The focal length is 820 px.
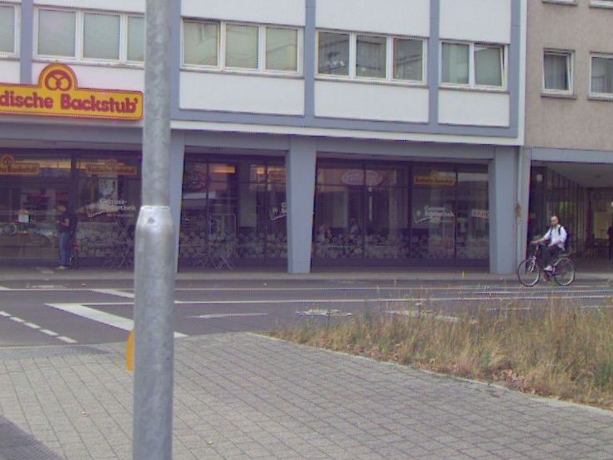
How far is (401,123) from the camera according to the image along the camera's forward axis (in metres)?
24.1

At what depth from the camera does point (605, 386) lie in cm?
674

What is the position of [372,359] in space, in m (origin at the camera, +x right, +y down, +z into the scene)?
(0.59, 1.16, 7.82)

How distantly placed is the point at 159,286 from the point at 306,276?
1559 cm

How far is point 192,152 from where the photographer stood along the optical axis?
29608 millimetres

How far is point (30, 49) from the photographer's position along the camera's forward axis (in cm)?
1982

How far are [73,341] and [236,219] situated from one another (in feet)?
62.7

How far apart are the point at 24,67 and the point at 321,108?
323 inches

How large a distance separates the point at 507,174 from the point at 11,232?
16.6m

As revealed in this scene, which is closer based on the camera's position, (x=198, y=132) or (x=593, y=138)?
(x=198, y=132)

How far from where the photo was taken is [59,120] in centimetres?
2056

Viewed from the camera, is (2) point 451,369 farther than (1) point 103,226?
No

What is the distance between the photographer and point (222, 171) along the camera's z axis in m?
27.5

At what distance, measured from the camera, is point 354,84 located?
23486 mm

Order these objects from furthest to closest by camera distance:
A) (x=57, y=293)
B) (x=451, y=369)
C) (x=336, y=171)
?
(x=336, y=171), (x=57, y=293), (x=451, y=369)

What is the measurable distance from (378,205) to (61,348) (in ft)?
78.9

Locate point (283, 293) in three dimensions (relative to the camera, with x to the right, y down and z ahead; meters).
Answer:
(-0.42, 1.05, 14.22)

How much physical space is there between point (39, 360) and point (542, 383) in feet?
14.9

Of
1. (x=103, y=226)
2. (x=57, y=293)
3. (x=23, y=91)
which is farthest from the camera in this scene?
(x=103, y=226)

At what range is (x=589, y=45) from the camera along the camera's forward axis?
27733 mm

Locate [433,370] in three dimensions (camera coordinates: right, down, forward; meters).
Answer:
(1.07, 1.17, 7.34)

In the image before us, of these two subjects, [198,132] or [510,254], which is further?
[510,254]

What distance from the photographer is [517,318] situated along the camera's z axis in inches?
379
